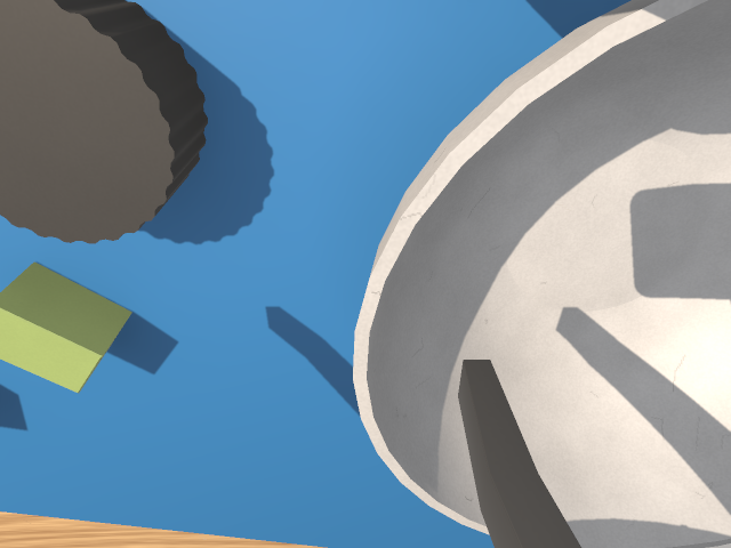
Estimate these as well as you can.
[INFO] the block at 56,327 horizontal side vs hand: Left.
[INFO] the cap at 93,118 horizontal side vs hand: Left.
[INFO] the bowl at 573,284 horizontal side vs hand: Right.
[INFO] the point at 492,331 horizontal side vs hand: Right.
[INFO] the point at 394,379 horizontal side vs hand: Right.
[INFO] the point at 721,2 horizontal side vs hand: Right.
